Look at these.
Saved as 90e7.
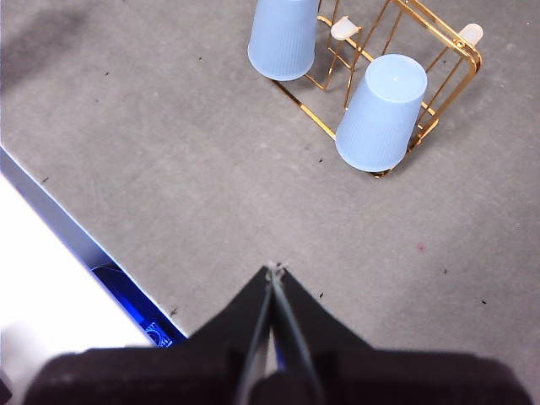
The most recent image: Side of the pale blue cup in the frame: right.
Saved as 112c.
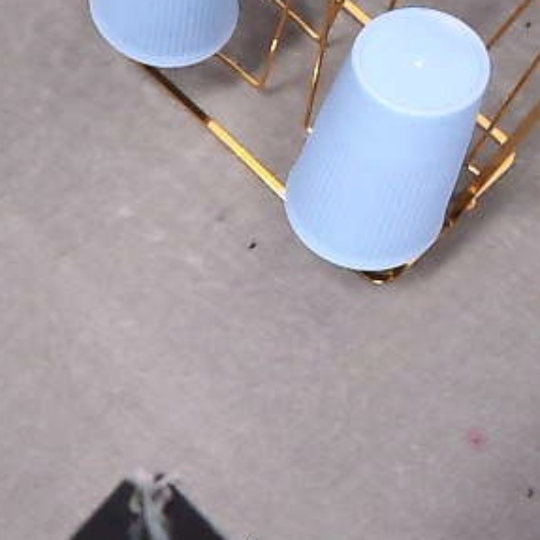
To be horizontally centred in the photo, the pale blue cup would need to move left.
